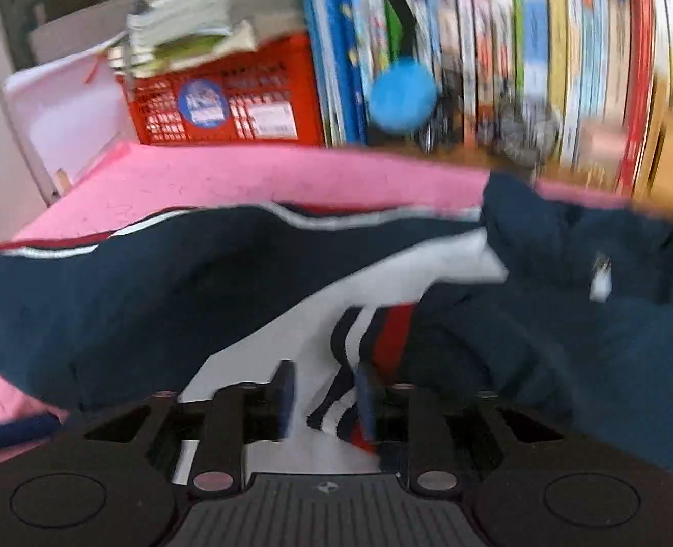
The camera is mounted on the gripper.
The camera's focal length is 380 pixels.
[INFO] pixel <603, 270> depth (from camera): 0.21m
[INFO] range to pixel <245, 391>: 0.09m
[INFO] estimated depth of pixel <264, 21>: 0.32m
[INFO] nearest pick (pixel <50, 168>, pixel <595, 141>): pixel <595, 141>
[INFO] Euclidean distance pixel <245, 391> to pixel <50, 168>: 0.57m
